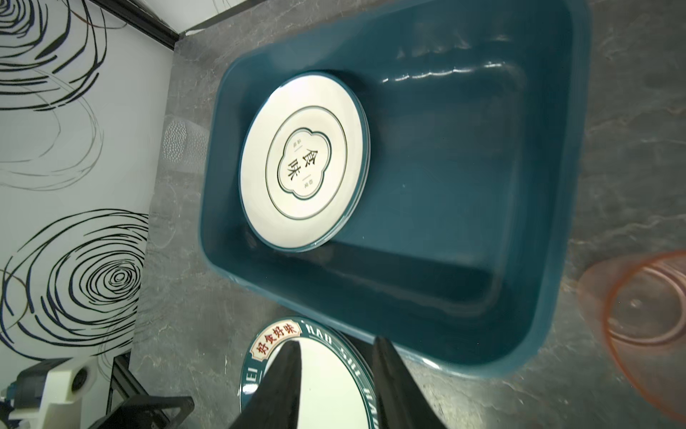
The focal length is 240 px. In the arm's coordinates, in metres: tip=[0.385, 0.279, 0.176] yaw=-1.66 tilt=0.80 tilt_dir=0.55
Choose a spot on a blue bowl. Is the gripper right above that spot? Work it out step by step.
Blue bowl: at (439, 269)
Going straight down, the gripper lands at: (419, 291)
Error right in the picture ~ 0.019 m
Error up in the picture ~ 0.020 m
Picture right, in the arm's axes = (cos(yaw), sin(yaw)) = (cos(-1.66), sin(-1.66)) = (-0.089, -0.996)
Picture up, in the arm's axes = (-sin(yaw), cos(yaw)) = (0.996, -0.089)
Move = error right * picture right + error up * picture up = 0.019 * (-0.089, -0.996) + 0.020 * (0.996, -0.089) = (0.018, -0.021) m
New position = tip + move = (0.385, 0.279) + (0.018, -0.021) = (0.403, 0.258) m
Distance to move = sqrt(0.018**2 + (-0.021)**2) = 0.028 m
Lined up (within 0.02 m)? 0.028 >= 0.02, so no
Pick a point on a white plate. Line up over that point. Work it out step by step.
White plate: at (306, 148)
Going straight down, the gripper lands at: (419, 291)
Error right in the picture ~ -0.119 m
Error up in the picture ~ 0.151 m
Picture right, in the arm's axes = (cos(yaw), sin(yaw)) = (cos(-1.66), sin(-1.66)) = (-0.089, -0.996)
Picture up, in the arm's axes = (-sin(yaw), cos(yaw)) = (0.996, -0.089)
Move = error right * picture right + error up * picture up = -0.119 * (-0.089, -0.996) + 0.151 * (0.996, -0.089) = (0.161, 0.105) m
New position = tip + move = (0.385, 0.279) + (0.161, 0.105) = (0.546, 0.384) m
Distance to move = sqrt(0.161**2 + 0.105**2) = 0.192 m
Lined up before the move (within 0.02 m)? 0.192 >= 0.02, so no
